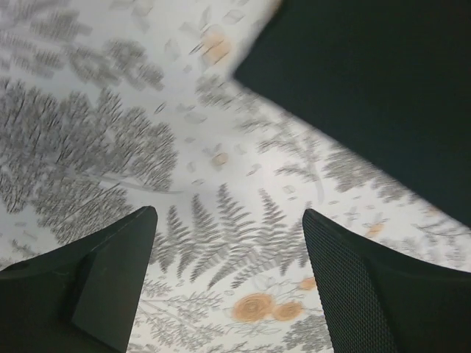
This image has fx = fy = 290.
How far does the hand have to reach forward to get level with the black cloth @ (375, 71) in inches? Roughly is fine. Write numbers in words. Three inches.
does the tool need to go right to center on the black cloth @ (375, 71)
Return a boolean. True
